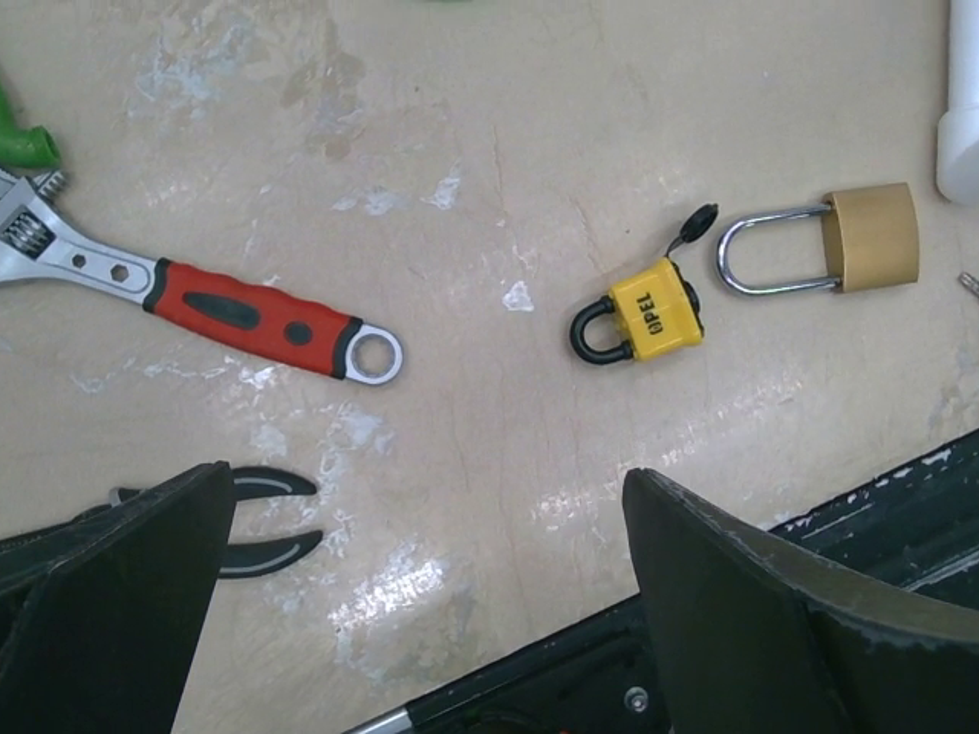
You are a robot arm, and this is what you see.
Operator: Sweeping your gaze from the left side of the picture, which of the brass padlock at pixel (868, 214) or the red-handled wrench at pixel (25, 245) would you notice later?
Robot: The brass padlock.
Operator: If this photo were mirrored left to right, would the brass padlock at pixel (868, 214) end up on the right half?
Robot: No.
Operator: From the camera's own point of view, is the red-handled wrench at pixel (25, 245) toward its left or right?
Robot: Left.
